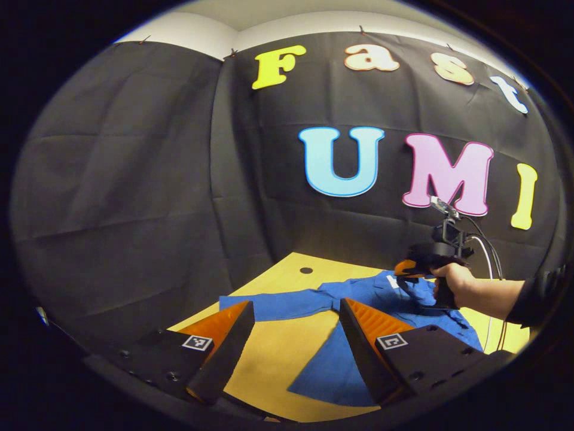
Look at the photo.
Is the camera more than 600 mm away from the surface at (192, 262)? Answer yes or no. Yes
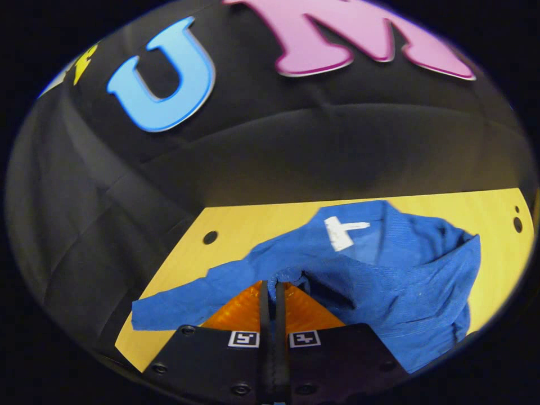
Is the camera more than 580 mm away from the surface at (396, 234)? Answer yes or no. No
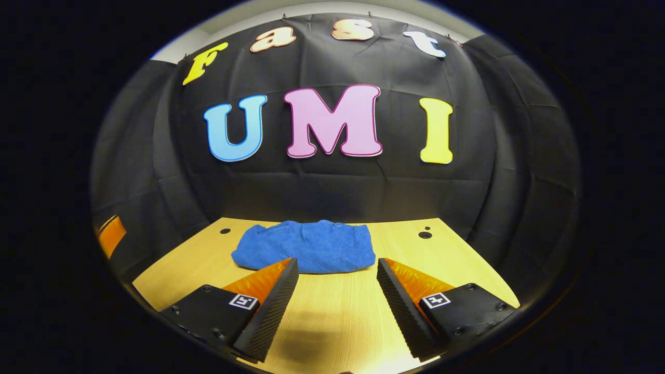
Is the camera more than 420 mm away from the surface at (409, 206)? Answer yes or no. Yes
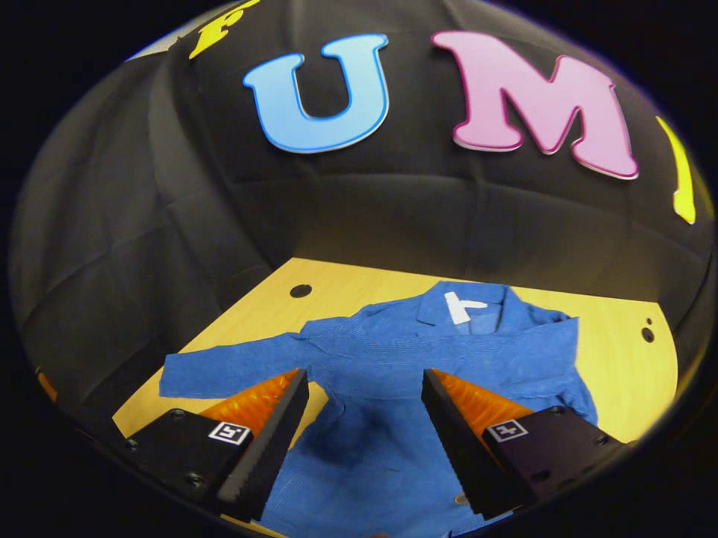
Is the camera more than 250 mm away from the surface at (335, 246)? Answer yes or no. Yes
